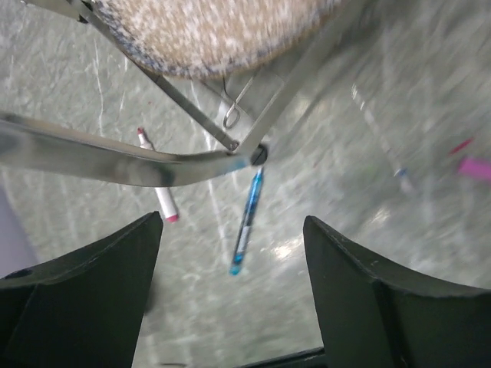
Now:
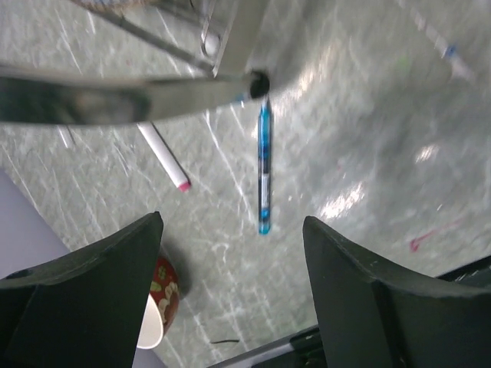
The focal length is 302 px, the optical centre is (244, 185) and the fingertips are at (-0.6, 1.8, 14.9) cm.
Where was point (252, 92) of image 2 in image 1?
[252, 159]
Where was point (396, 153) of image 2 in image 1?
[353, 234]
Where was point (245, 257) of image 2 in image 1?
[211, 291]
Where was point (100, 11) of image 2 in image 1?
[146, 70]
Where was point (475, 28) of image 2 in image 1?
[419, 162]
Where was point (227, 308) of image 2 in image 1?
[182, 333]
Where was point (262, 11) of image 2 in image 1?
[282, 109]
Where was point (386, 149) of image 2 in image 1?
[346, 228]
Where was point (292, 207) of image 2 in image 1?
[263, 257]
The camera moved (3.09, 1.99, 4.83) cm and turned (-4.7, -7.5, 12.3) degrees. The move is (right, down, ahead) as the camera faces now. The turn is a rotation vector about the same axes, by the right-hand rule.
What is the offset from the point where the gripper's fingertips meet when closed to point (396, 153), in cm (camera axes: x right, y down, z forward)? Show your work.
Same point in image 1: (353, 234)
Lens distortion: small
Without the rotation = (353, 234) rotated by (4.7, 7.5, -12.3) degrees = (405, 181)
Parallax in y = 181 − 153 = 28 px
Pixels from centre = 181 − 185 = -4 px
Depth = (focal length × move down − pixels from centre × move ahead) / parallax = (302 × 1.99 − (-4) × 4.83) / 28 = (600.98 − (-19.32)) / 28 = 620.3 / 28 = 22.2 cm
Right of the camera = (x − centre x) × depth / focal length = (396 − 244) × 22.2 / 302 = 11.2 cm
Down from the camera = (y − centre y) × depth / focal length = (153 − 185) × 22.2 / 302 = -2.4 cm
Offset = (right, down, depth) − fingertips = (11.2, -2.4, 22.2) − (-0.6, 1.8, 14.9) = (11.8, -4.2, 7.3) cm
Would closing now pinch that exact spot? no
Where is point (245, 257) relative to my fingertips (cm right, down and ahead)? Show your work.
Same point in image 1: (211, 291)
Lens distortion: small
Without the rotation = (211, 291) rotated by (4.7, 7.5, -12.3) degrees = (271, 264)
Parallax in x = 271 − 245 = 26 px
Pixels from centre = 271 − 244 = 27 px
Depth = (focal length × move right − pixels from centre × move ahead) / parallax = (302 × 3.09 − 27 × 4.83) / 26 = (933.18 − 130.41) / 26 = 802.77 / 26 = 30.9 cm
Right of the camera = (x − centre x) × depth / focal length = (245 − 244) × 30.9 / 302 = 0.1 cm
Down from the camera = (y − centre y) × depth / focal length = (257 − 185) × 30.9 / 302 = 7.4 cm
Offset = (right, down, depth) − fingertips = (0.1, 7.4, 30.9) − (-0.6, 1.8, 14.9) = (0.7, 5.6, 16.0) cm
Would closing now pinch that exact spot? no
